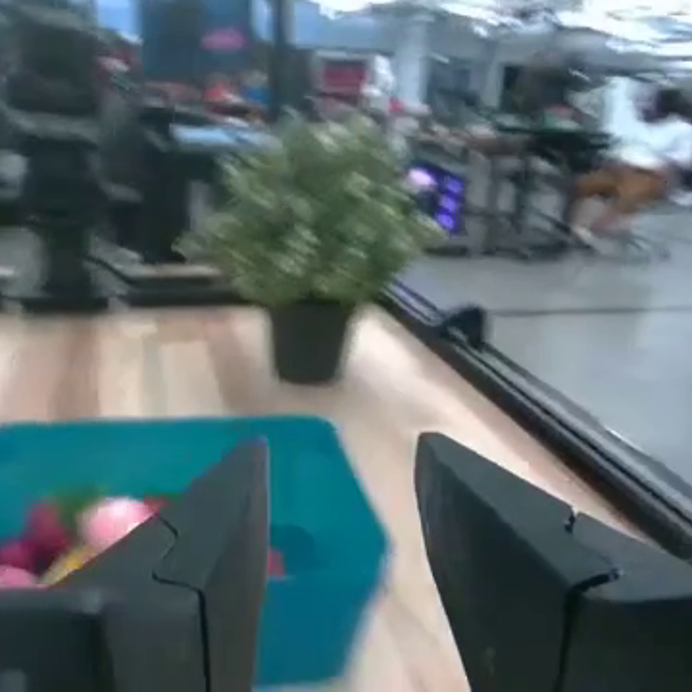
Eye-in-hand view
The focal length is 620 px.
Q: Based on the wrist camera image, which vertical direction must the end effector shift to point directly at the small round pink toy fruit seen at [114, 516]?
down
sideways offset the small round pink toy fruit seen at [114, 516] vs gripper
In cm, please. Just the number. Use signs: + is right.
-9.2
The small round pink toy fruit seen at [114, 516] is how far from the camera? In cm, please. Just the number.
29.5
